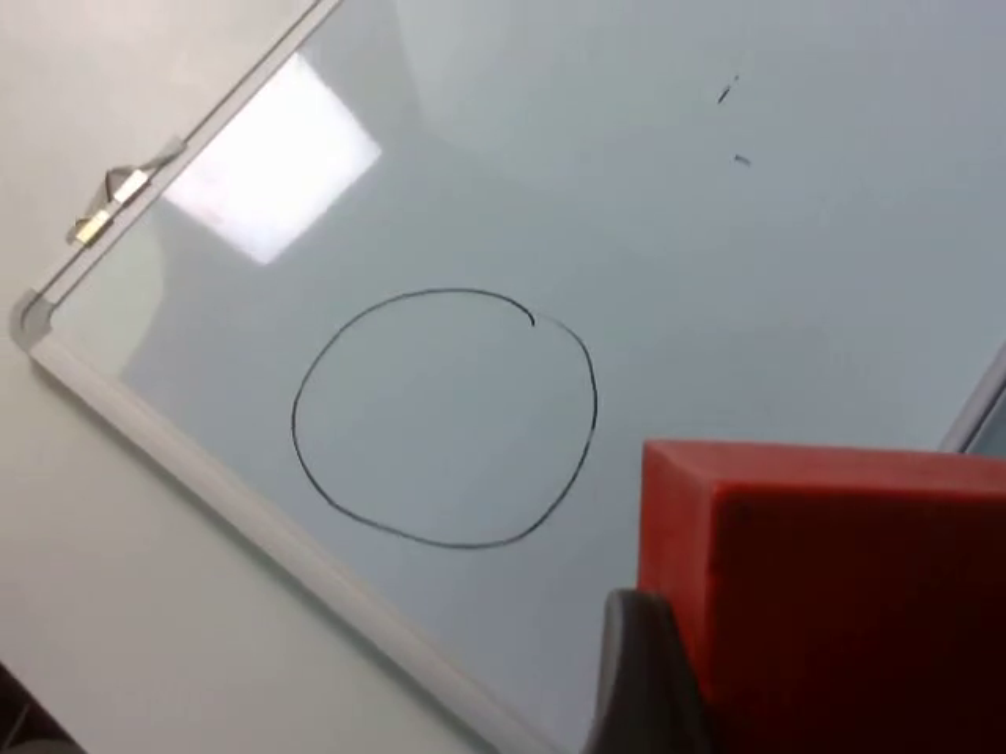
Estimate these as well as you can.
Estimate the drawn circle's real width, not how big it looks in the image. Answer in mm.

133 mm

What's the camera's distance to the whiteboard, in mm?

447 mm

Calculate the distance from the whiteboard at (483, 247) to the drawn circle at (451, 393). Answer in mm.

74 mm

Can you tell how far the drawn circle is from the camera, in mm?

423 mm

